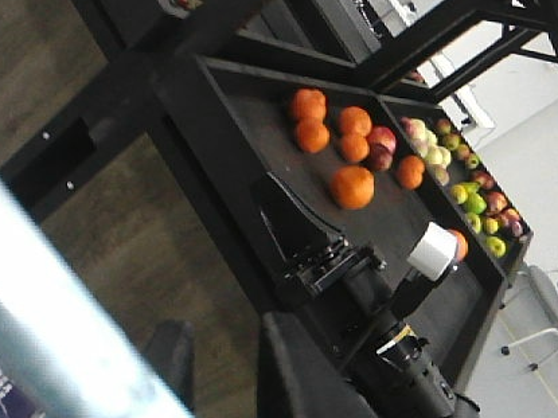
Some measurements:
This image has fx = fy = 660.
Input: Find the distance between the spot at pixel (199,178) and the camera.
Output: Approximately 1.17 m
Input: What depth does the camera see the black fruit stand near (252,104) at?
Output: Approximately 1.38 m
